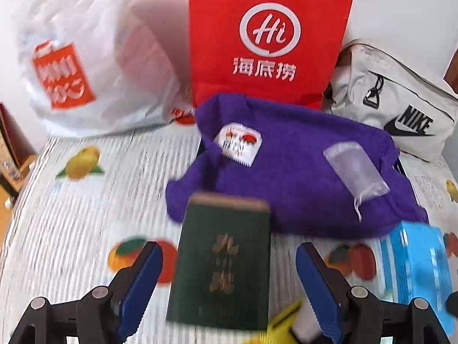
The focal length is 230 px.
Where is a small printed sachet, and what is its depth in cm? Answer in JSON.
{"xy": [239, 143], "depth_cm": 33.3}
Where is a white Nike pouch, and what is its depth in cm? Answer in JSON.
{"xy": [395, 100], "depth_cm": 32.5}
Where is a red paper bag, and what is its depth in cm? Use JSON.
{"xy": [264, 24], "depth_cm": 26.0}
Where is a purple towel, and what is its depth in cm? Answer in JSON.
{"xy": [293, 168], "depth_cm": 32.2}
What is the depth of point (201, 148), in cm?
29.1
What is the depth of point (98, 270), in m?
0.218
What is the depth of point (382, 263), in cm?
25.0
